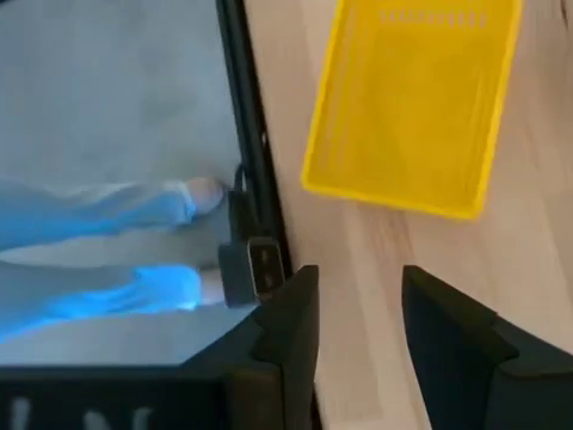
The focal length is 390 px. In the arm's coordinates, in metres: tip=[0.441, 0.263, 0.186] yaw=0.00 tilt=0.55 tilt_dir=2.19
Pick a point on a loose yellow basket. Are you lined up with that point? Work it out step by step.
Loose yellow basket: at (413, 100)
Where the gripper would land: (427, 258)
Gap right in the image ≈ -0.007 m
Gap up in the image ≈ 0.117 m
Image right, in the arm's axes = (cos(yaw), sin(yaw)) = (cos(0.00), sin(0.00)) = (1.000, 0.000)
Image up, in the arm's axes = (-sin(yaw), cos(yaw)) = (0.000, 1.000)
Move = gap right · image right + gap up · image up = -0.007 · (1.000, 0.000) + 0.117 · (0.000, 1.000) = (-0.007, 0.117) m
Target = tip + move = (0.441, 0.263) + (-0.007, 0.117) = (0.434, 0.380) m
Length of the move = √((-0.007)² + 0.117²) = 0.117 m
Lined up (within 0.02 m)? 0.117 ≥ 0.02, so no
